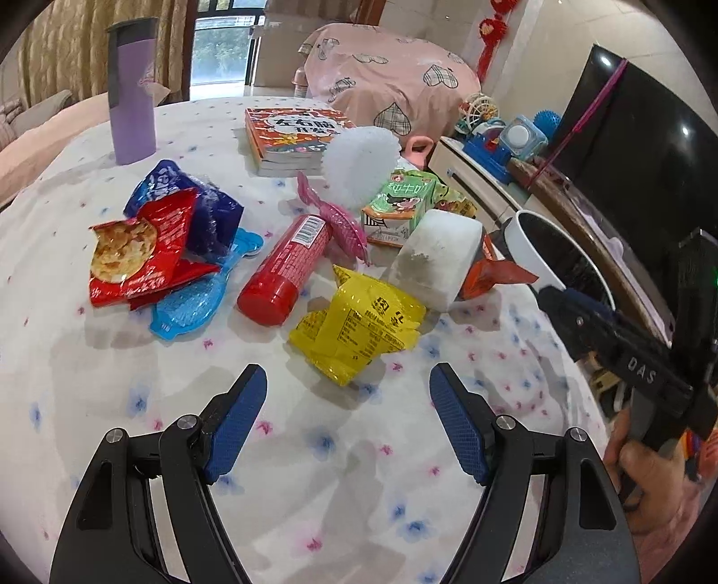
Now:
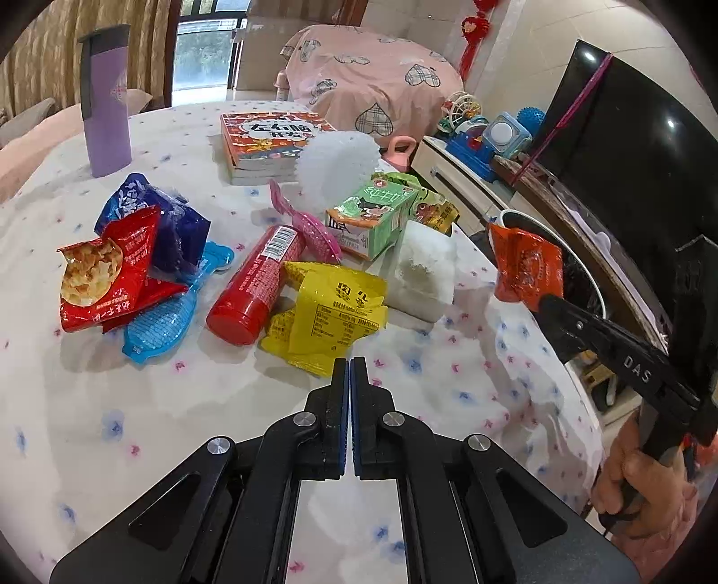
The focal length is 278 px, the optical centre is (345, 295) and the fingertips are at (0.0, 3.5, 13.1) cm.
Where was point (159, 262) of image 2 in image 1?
[191, 244]
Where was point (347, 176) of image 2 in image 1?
[370, 173]
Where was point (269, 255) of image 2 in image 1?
[300, 241]
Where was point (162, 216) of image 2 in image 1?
[197, 199]
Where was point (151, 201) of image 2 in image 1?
[184, 186]
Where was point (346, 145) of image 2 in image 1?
[372, 141]
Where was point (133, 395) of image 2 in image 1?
[159, 371]
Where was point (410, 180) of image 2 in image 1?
[430, 177]
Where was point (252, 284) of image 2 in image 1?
[284, 267]
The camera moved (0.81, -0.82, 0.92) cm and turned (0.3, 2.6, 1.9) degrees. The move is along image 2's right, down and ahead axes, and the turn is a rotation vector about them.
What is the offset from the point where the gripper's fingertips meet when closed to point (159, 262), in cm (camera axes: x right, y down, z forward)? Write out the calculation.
Match in image 1: (191, 244)
Lens distortion: too large to triangulate
Depth by eye: about 14.1 cm
Right of the camera: about -11.4 cm
Down from the camera: about -2.0 cm
From the fingertips = (right, down, depth) - fingertips = (-11.4, -2.0, 14.1) - (0.0, 3.5, 13.1) = (-11.4, -5.5, 1.0) cm
Is that point where the fingertips would close? no
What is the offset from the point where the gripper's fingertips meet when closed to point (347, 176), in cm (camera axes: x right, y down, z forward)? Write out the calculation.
Match in image 1: (370, 173)
Lens distortion: small
With the camera's turn undone = (370, 173) rotated by (-0.3, -2.6, -1.9) degrees = (353, 175)
Disparity in x = 353 - 347 = 6 px, too small to triangulate
Depth by eye: about 22.9 cm
Right of the camera: about 0.2 cm
Down from the camera: about -10.4 cm
From the fingertips = (right, down, depth) - fingertips = (0.2, -10.4, 22.9) - (0.0, 3.5, 13.1) = (0.2, -13.9, 9.8) cm
Is that point where the fingertips would close? no
